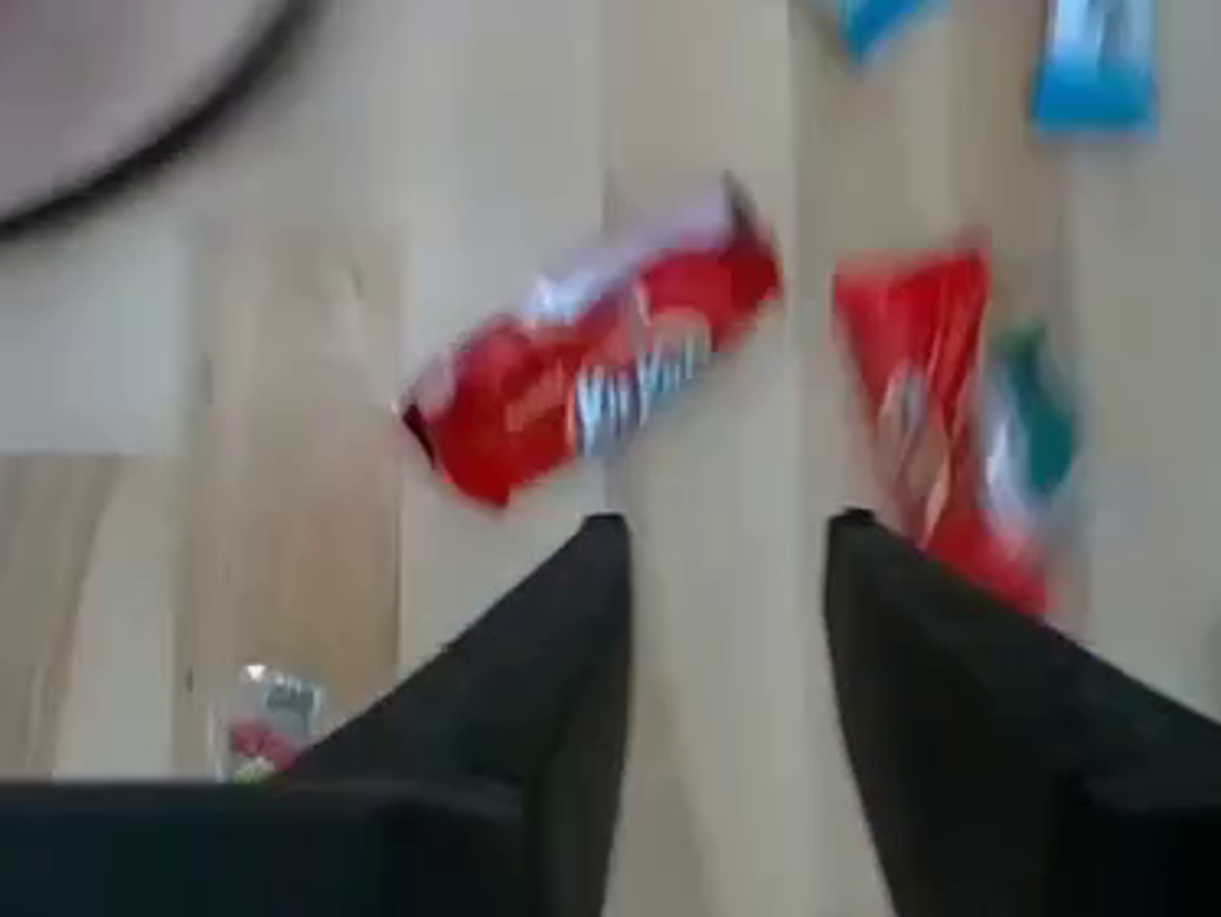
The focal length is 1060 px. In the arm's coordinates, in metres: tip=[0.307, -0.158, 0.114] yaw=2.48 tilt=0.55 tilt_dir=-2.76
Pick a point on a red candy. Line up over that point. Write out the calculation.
Red candy: pixel (572, 363)
Where the gripper would land: (516, 531)
Gap right in the picture ≈ 0.011 m
Gap up in the picture ≈ 0.035 m
Picture right, in the arm's axes = (cos(yaw), sin(yaw)) = (cos(2.48), sin(2.48)) = (-0.789, 0.614)
Picture up, in the arm's axes = (-sin(yaw), cos(yaw)) = (-0.614, -0.789)
Move = gap right × picture right + gap up × picture up = 0.011 × (-0.789, 0.614) + 0.035 × (-0.614, -0.789) = (-0.030, -0.021) m
Target = tip + move = (0.307, -0.158) + (-0.030, -0.021) = (0.277, -0.179) m
Length of the move = √((-0.030)² + (-0.021)²) = 0.037 m
Lined up already (within 0.02 m)? 0.037 ≥ 0.02, so no
